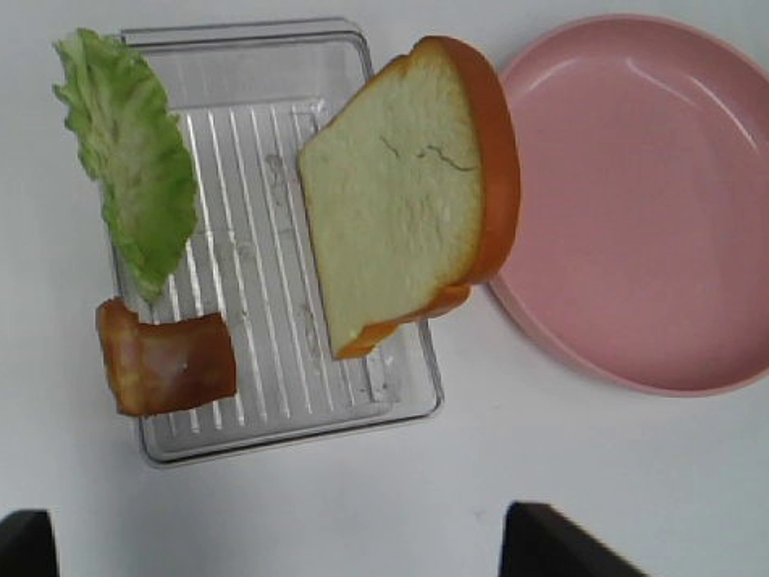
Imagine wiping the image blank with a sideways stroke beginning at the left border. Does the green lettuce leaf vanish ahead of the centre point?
Yes.
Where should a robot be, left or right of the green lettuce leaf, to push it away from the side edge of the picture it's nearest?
Left.
